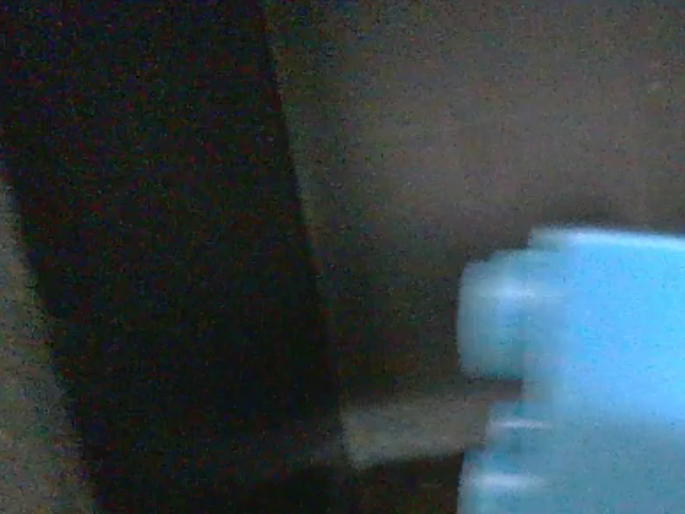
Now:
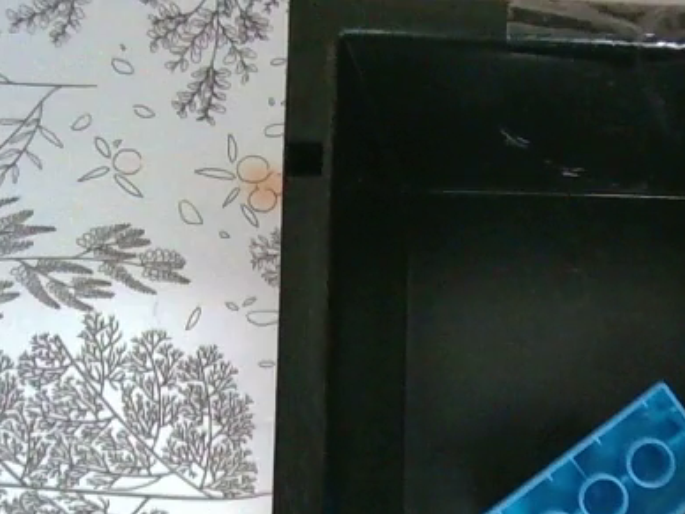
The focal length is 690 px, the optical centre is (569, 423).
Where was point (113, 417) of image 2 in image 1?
out of view
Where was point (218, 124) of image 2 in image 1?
out of view
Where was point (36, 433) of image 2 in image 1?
out of view
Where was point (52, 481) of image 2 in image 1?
out of view
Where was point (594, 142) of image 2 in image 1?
out of view
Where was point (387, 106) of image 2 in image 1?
out of view
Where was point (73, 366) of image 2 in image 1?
out of view
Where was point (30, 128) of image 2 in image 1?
out of view
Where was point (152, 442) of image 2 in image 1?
out of view
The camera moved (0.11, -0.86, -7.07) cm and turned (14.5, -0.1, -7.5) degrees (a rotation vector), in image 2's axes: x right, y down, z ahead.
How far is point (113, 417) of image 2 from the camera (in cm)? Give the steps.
In image 1: out of view, so can't triangulate
Depth by eye ≈ 20.1 cm
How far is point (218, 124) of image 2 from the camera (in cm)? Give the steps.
In image 1: out of view, so can't triangulate
Depth by eye ≈ 20.7 cm
